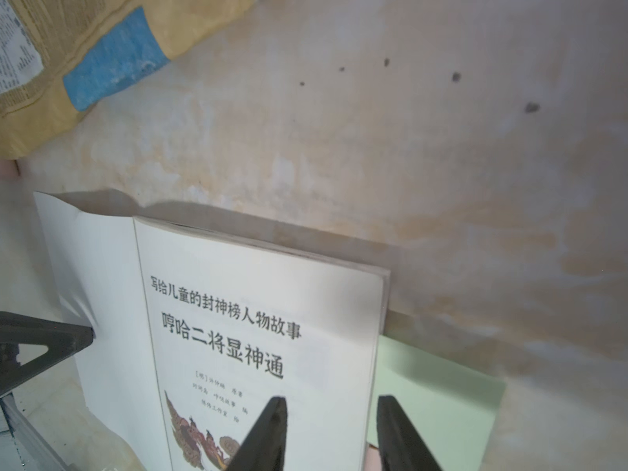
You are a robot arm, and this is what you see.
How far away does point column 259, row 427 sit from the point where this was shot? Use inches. about 2.9 inches
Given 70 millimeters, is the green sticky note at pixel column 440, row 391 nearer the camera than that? nope
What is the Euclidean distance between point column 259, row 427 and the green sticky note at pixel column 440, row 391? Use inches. about 3.0 inches
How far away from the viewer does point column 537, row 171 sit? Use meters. about 0.076 meters
